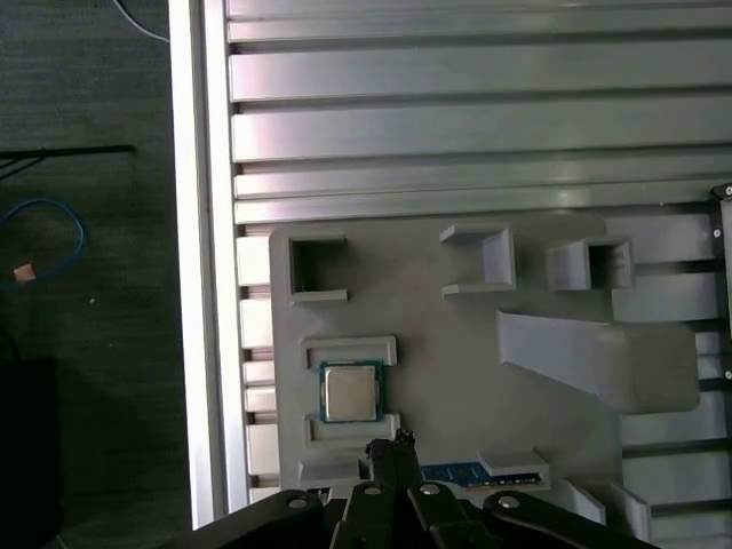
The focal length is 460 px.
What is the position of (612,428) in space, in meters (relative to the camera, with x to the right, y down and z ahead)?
(0.161, 0.095, 0.290)

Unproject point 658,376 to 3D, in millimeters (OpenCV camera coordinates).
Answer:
(97, 32, 149)

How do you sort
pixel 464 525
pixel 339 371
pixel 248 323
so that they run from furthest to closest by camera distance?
pixel 248 323 > pixel 339 371 > pixel 464 525

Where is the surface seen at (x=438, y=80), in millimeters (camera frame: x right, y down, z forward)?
(49, -133, 299)

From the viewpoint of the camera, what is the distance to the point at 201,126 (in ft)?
0.976

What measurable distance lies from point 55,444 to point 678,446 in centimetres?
130.4

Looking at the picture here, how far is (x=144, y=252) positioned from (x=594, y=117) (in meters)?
1.099

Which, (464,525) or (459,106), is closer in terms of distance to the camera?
(464,525)

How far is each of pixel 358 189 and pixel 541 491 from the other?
0.226m

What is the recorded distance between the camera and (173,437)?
1120 mm

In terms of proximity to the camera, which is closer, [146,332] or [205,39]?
[205,39]

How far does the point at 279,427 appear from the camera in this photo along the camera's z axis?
0.926 ft

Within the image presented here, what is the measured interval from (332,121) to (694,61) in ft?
0.824

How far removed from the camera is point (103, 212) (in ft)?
3.759

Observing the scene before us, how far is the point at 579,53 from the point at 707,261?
0.544 feet

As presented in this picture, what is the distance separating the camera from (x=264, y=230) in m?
0.295

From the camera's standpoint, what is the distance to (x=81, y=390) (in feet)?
3.671

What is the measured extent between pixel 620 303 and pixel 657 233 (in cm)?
5.4

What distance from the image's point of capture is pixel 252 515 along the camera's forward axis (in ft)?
0.331

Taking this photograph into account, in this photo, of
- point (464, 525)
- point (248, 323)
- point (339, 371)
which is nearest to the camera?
point (464, 525)

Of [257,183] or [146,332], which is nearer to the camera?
[257,183]

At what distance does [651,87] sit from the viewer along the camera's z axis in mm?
305

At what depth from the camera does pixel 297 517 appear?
0.336 feet
